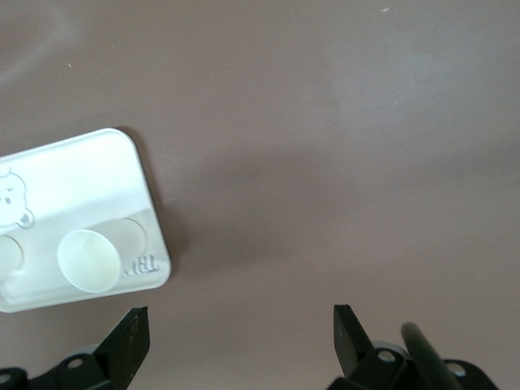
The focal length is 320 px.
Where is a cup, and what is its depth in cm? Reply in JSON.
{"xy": [90, 260], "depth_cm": 35.8}
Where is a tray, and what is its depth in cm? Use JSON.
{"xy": [90, 171], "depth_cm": 41.3}
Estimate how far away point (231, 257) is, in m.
0.415
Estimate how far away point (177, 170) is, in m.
0.401
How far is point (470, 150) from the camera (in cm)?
34.9
